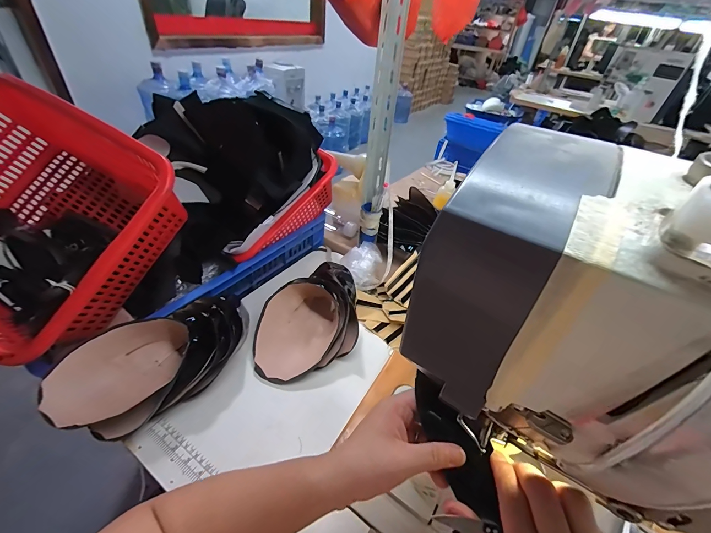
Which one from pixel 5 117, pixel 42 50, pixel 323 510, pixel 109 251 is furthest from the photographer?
pixel 42 50

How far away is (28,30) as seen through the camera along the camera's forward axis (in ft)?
5.261

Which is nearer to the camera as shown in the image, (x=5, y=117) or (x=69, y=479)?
(x=5, y=117)

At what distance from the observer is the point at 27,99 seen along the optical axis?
51.1 centimetres

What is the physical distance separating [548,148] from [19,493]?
161.5 centimetres

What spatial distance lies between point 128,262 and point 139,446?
0.836 ft

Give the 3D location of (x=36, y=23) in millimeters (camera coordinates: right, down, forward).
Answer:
(-1665, -1264, 1659)

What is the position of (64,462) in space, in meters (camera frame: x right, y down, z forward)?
(-0.975, 0.655, 1.064)

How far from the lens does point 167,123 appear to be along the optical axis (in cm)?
64.9

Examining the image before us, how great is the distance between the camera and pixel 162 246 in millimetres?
538

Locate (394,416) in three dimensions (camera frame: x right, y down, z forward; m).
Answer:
(0.035, 0.135, 0.285)

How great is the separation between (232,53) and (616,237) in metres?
2.735

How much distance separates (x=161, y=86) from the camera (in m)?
1.808

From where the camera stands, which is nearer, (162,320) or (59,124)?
(162,320)

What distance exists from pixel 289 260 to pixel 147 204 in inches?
13.83

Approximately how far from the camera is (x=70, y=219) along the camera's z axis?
1.913ft

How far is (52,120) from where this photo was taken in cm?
57.6

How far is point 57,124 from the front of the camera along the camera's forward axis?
593mm

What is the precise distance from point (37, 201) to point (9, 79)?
8.07 inches

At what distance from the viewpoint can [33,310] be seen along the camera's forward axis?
396 mm

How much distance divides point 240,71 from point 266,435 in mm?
2519

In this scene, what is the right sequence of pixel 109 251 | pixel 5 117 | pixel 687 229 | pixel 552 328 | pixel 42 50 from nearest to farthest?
pixel 687 229 → pixel 552 328 → pixel 109 251 → pixel 5 117 → pixel 42 50

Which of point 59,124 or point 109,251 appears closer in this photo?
point 109,251
